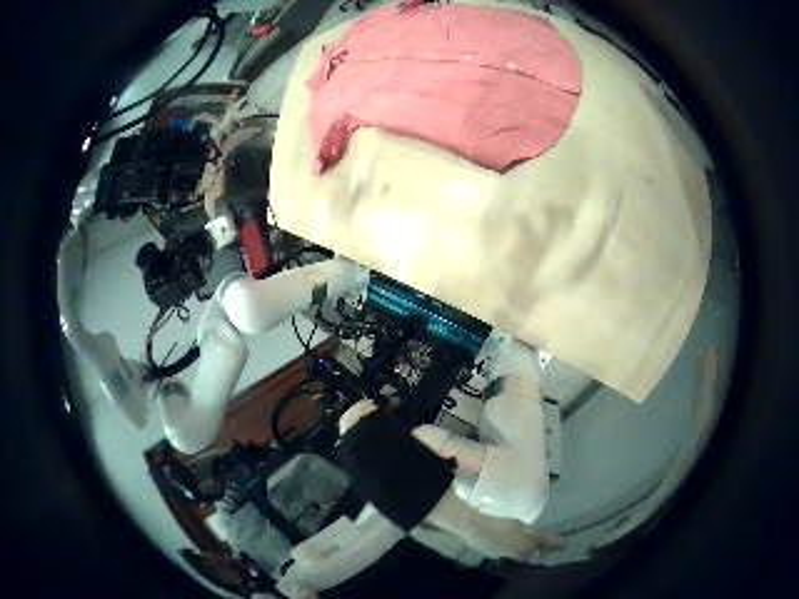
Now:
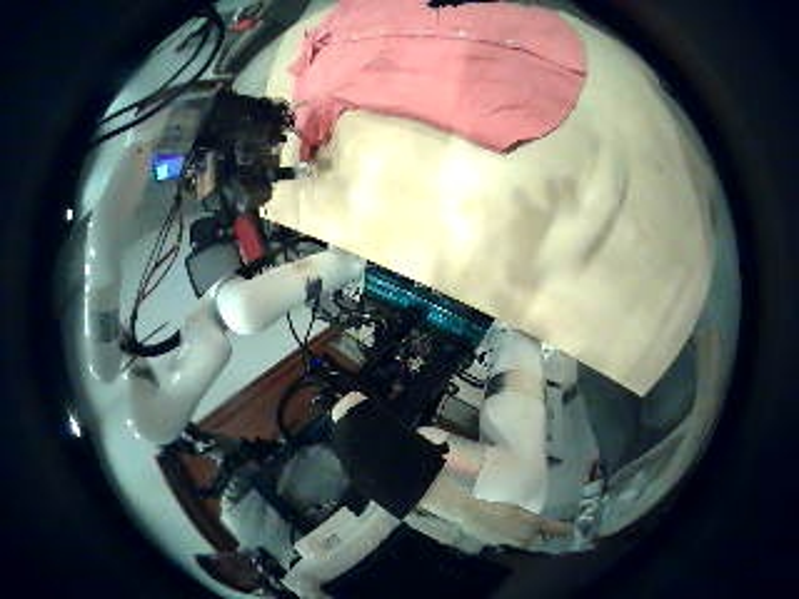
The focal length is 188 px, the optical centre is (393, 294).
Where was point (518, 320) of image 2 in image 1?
[515, 330]
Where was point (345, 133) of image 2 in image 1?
[357, 150]
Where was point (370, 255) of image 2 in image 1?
[374, 266]
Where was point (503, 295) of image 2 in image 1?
[501, 307]
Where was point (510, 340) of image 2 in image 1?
[508, 348]
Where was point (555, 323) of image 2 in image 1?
[552, 332]
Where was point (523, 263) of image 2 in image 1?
[519, 275]
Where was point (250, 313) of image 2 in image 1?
[258, 312]
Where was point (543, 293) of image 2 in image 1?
[539, 304]
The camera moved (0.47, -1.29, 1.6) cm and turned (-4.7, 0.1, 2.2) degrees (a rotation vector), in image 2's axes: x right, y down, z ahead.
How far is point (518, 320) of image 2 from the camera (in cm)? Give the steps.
In image 1: (515, 330)
Lens distortion: too large to triangulate
Depth by eye ≈ 27.7 cm
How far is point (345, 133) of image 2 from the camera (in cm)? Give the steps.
In image 1: (357, 150)
Lens distortion: too large to triangulate
Depth by eye ≈ 29.2 cm
